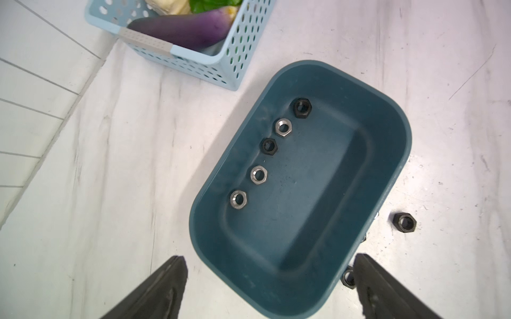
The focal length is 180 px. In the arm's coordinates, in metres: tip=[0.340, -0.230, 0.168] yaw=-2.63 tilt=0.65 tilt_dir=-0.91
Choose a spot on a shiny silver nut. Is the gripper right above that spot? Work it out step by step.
Shiny silver nut: at (238, 201)
Where the gripper would land: (274, 219)
Gap right in the image ≈ -0.050 m
Gap up in the image ≈ 0.023 m
Image right, in the arm's axes = (cos(yaw), sin(yaw)) = (cos(-2.63), sin(-2.63)) = (-0.872, -0.490)
Image up, in the arm's axes = (-sin(yaw), cos(yaw)) = (0.490, -0.872)
Move = gap right × image right + gap up × image up = -0.050 × (-0.872, -0.490) + 0.023 × (0.490, -0.872) = (0.055, 0.004) m
Target = tip + move = (0.340, -0.230) + (0.055, 0.004) = (0.395, -0.226) m
Distance to move = √(0.055² + 0.004²) = 0.055 m
Lined up (within 0.02 m)? 0.055 ≥ 0.02, so no
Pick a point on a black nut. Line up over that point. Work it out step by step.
Black nut: at (405, 223)
Where the gripper would land: (274, 219)
Gap right in the image ≈ 0.163 m
Gap up in the image ≈ -0.002 m
Image right, in the arm's axes = (cos(yaw), sin(yaw)) = (cos(-2.63), sin(-2.63)) = (-0.872, -0.490)
Image up, in the arm's axes = (-sin(yaw), cos(yaw)) = (0.490, -0.872)
Move = gap right × image right + gap up × image up = 0.163 × (-0.872, -0.490) + (-0.002) × (0.490, -0.872) = (-0.143, -0.078) m
Target = tip + move = (0.340, -0.230) + (-0.143, -0.078) = (0.197, -0.308) m
Distance to move = √((-0.143)² + (-0.078)²) = 0.163 m
Lined up to begin with (within 0.02 m)? 0.163 ≥ 0.02, so no
